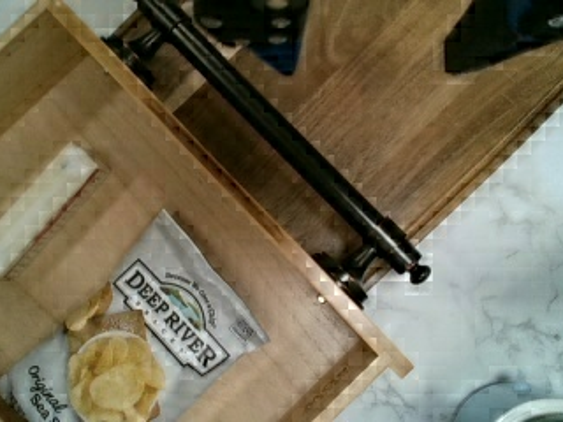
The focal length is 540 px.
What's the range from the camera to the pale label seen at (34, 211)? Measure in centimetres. 41 cm
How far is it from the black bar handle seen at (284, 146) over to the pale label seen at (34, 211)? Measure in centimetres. 20 cm
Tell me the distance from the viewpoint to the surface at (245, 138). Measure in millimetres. 457 mm
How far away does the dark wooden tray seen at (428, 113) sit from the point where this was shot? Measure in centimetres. 45 cm
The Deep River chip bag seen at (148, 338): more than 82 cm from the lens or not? No
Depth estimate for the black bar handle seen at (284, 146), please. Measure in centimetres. 39 cm
